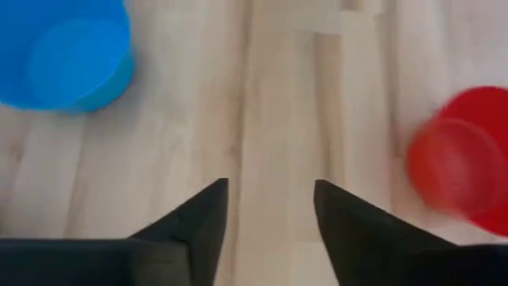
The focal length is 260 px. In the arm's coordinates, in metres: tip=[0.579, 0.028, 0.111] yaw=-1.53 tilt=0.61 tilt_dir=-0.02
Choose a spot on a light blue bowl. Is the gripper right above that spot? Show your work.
Light blue bowl: at (67, 59)
Where the gripper would land: (259, 199)
Error right in the image ≈ -0.168 m
Error up in the image ≈ 0.117 m
Image right, in the arm's axes = (cos(yaw), sin(yaw)) = (cos(-1.53), sin(-1.53)) = (0.041, -0.999)
Image up, in the arm's axes = (-sin(yaw), cos(yaw)) = (0.999, 0.041)
Move = error right × image right + error up × image up = -0.168 × (0.041, -0.999) + 0.117 × (0.999, 0.041) = (0.110, 0.173) m
Target = tip + move = (0.579, 0.028) + (0.110, 0.173) = (0.689, 0.201) m
Distance to move = √(0.110² + 0.173²) = 0.205 m
Lined up (within 0.02 m)? 0.205 ≥ 0.02, so no
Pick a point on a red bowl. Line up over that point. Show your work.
Red bowl: at (457, 151)
Where the gripper would land: (259, 199)
Error right in the image ≈ 0.184 m
Error up in the image ≈ 0.045 m
Image right, in the arm's axes = (cos(yaw), sin(yaw)) = (cos(-1.53), sin(-1.53)) = (0.041, -0.999)
Image up, in the arm's axes = (-sin(yaw), cos(yaw)) = (0.999, 0.041)
Move = error right × image right + error up × image up = 0.184 × (0.041, -0.999) + 0.045 × (0.999, 0.041) = (0.052, -0.182) m
Target = tip + move = (0.579, 0.028) + (0.052, -0.182) = (0.631, -0.154) m
Distance to move = √(0.052² + (-0.182)²) = 0.189 m
Lined up before moving (within 0.02 m)? 0.189 ≥ 0.02, so no
